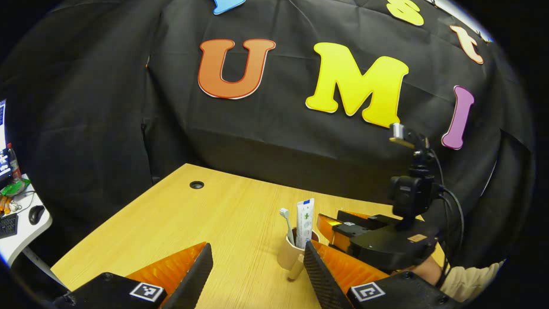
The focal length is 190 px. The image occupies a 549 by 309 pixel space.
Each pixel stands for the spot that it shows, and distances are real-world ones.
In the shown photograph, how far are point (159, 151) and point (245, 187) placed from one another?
39.3 cm

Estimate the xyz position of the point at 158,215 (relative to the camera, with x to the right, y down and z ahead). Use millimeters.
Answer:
(-282, 165, 398)

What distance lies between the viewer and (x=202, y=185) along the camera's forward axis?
582 mm

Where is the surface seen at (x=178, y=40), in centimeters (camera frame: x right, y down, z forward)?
(-34.4, -51.1, 55.3)

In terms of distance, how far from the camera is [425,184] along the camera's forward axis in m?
0.178

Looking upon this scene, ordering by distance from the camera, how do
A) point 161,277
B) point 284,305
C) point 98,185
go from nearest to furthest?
point 161,277 < point 284,305 < point 98,185

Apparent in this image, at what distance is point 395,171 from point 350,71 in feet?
1.343

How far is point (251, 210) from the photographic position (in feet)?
1.682

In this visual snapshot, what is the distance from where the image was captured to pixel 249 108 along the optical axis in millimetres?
628

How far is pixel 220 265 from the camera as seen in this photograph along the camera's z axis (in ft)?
1.028

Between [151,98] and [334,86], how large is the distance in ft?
2.105

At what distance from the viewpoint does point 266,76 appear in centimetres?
60.1

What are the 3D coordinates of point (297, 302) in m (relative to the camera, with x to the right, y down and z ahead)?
(0.049, 0.296, 0.254)

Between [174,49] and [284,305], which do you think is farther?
[174,49]

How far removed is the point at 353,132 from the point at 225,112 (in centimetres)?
42.5

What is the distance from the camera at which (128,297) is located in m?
0.043

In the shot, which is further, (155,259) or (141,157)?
(141,157)

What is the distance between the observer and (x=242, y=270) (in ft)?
1.024

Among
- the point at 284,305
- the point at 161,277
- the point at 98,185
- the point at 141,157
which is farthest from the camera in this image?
the point at 141,157

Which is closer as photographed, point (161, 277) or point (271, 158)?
point (161, 277)

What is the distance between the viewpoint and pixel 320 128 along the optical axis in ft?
1.992

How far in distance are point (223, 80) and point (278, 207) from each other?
50.5 cm

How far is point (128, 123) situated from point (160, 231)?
0.470 metres
